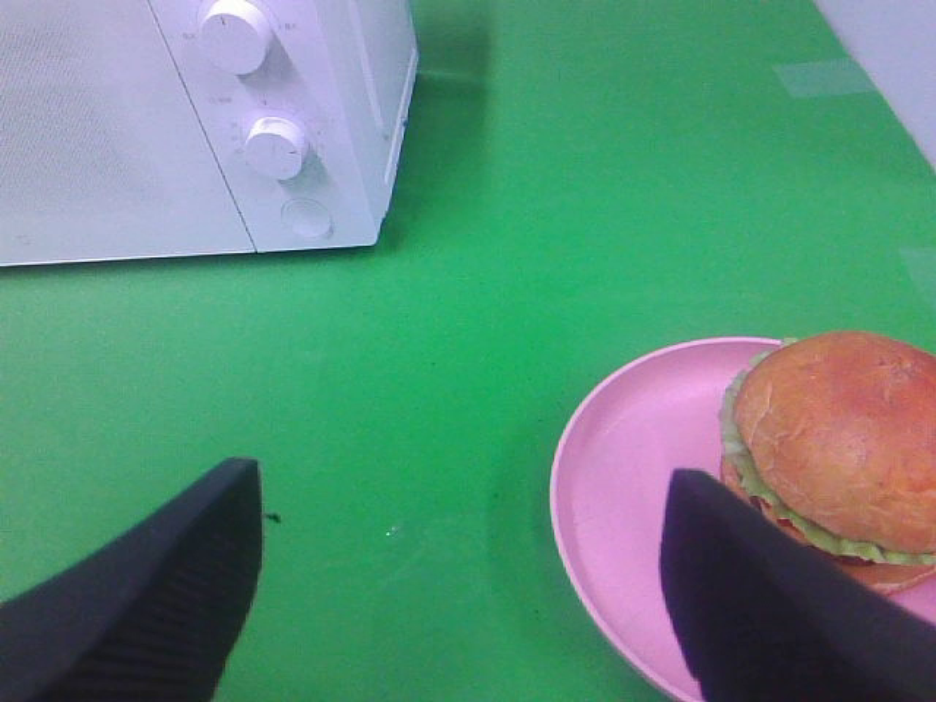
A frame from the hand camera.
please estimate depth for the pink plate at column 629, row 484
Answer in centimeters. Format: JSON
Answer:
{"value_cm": 38.5}
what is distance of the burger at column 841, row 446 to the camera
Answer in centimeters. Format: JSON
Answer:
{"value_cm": 29.0}
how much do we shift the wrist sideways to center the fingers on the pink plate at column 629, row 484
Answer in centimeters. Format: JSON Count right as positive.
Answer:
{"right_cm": 8.9}
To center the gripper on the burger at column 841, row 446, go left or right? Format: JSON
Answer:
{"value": "right"}
